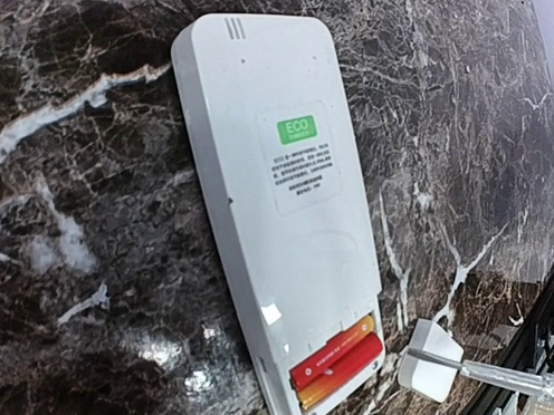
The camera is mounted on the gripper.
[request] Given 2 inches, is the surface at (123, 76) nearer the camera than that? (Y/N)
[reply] N
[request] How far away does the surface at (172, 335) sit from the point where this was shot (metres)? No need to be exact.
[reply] 0.10 metres
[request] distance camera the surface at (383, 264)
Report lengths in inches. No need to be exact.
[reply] 7 inches
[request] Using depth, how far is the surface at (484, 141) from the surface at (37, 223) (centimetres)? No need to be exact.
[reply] 27 centimetres
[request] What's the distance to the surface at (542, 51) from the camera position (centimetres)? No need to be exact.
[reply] 42 centimetres
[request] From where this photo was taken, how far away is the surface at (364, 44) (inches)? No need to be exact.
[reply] 6 inches
